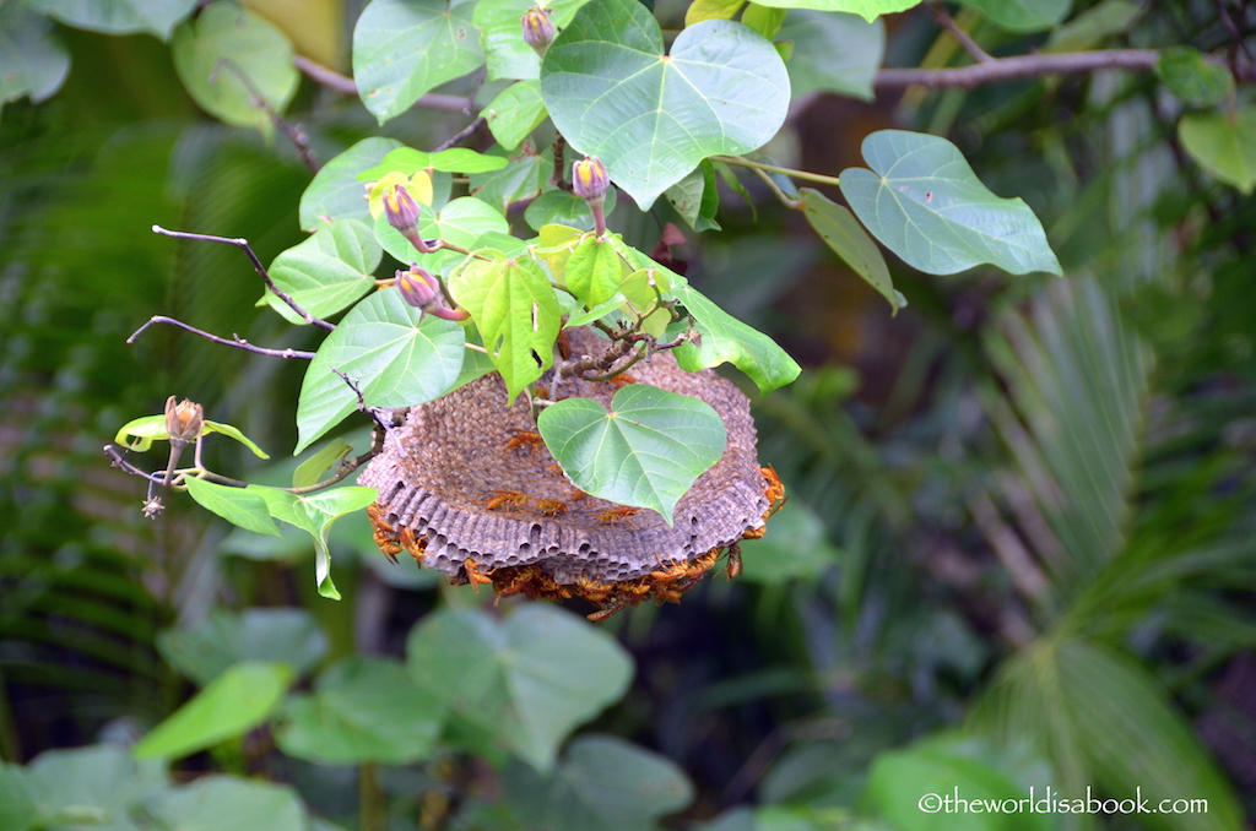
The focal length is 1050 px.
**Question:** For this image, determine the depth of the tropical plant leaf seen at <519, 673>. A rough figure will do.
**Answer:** about 59cm

